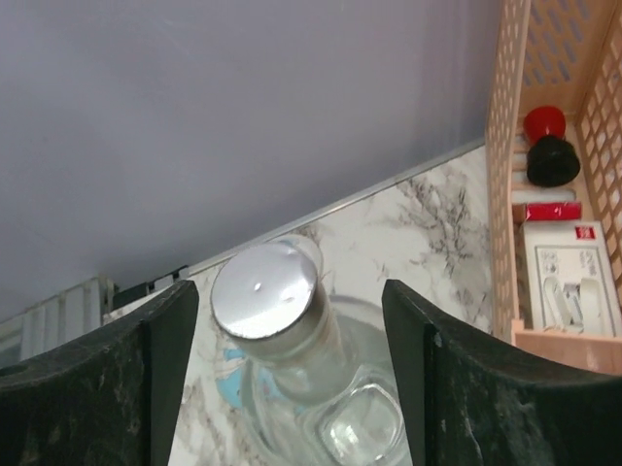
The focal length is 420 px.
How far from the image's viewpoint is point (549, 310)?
0.285 meters

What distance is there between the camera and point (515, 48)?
270 millimetres

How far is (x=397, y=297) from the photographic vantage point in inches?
5.01

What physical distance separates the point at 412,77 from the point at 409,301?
0.328 meters

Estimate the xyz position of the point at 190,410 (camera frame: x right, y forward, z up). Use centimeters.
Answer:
(-10.0, 34.8, -14.8)

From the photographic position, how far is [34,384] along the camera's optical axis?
0.200ft

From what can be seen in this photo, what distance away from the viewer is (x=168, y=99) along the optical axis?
0.331 metres

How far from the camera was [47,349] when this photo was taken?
420 millimetres

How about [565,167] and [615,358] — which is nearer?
[615,358]

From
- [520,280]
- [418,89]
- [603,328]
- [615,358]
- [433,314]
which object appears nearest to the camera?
[433,314]

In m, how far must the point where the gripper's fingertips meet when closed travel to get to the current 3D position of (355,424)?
0.192

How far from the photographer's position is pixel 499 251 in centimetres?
32.2

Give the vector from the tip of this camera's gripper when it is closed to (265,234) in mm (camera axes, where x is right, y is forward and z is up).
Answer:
(-42, 310, 18)

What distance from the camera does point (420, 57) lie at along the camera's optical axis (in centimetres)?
38.1

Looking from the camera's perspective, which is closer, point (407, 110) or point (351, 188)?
point (407, 110)

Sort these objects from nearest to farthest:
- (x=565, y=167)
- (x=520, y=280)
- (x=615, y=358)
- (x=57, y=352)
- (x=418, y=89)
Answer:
(x=57, y=352), (x=615, y=358), (x=520, y=280), (x=565, y=167), (x=418, y=89)

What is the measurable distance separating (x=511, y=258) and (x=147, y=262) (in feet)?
1.187

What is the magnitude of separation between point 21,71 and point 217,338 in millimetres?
253

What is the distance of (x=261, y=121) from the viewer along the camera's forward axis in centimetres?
37.5

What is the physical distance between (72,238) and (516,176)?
42.6 cm

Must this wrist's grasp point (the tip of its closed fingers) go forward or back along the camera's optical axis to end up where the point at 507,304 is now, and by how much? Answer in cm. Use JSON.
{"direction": "forward", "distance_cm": 11.9}

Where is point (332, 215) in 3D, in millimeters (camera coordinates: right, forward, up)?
(22, 429, 18)

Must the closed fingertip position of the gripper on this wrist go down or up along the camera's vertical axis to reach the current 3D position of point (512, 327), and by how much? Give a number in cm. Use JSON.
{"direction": "down", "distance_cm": 3.4}

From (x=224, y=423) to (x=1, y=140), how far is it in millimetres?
277

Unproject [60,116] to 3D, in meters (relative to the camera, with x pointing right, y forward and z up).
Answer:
(-0.188, 0.313, 0.088)

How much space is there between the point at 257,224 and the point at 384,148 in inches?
6.32
